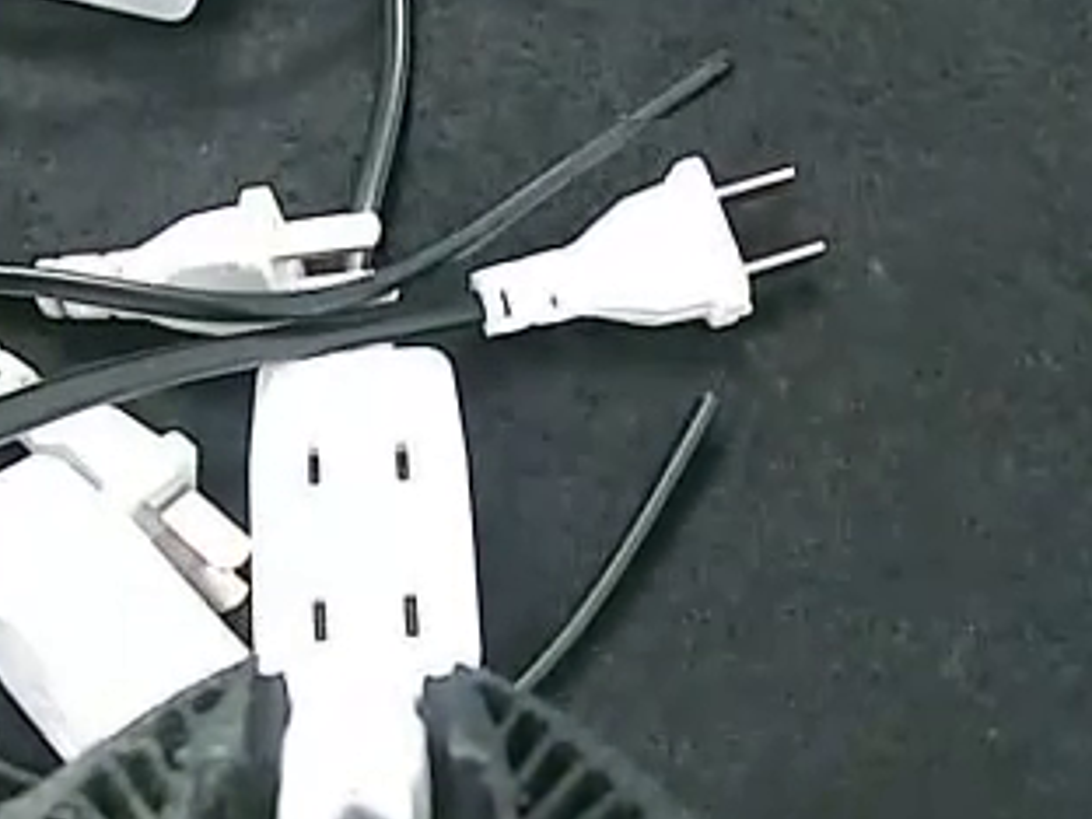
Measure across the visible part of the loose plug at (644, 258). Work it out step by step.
Physical size ≈ 2.0 cm
Opposite edges: (614, 203), (679, 323)
Size in pixels = √((679 − 614)² + (323 − 203)²) = 136 px
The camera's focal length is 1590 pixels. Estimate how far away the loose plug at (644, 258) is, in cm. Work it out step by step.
Depth = focal length × physical size ÷ size in pixels = 1590 × 2.0 ÷ 136 = 23.4 cm
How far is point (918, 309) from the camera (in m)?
0.243
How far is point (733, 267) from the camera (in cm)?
23.4
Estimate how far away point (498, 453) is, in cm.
23.3
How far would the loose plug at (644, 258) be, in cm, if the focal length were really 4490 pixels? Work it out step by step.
Depth = focal length × physical size ÷ size in pixels = 4490 × 2.0 ÷ 136 = 66.0 cm
